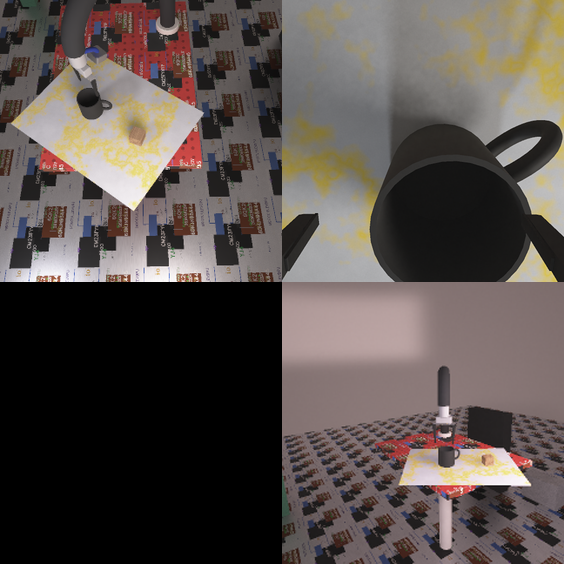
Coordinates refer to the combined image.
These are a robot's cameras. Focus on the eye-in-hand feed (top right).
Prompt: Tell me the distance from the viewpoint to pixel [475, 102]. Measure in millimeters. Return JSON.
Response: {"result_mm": 194}

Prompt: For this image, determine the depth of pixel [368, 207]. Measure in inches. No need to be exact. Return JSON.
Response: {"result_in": 8}

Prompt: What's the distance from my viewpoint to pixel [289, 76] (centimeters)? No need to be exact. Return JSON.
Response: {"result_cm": 19}

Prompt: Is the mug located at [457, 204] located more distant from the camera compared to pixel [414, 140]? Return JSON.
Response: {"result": true}

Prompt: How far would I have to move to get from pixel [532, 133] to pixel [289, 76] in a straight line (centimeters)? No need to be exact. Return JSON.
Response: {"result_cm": 16}

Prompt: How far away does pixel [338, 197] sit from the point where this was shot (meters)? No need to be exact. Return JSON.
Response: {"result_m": 0.21}

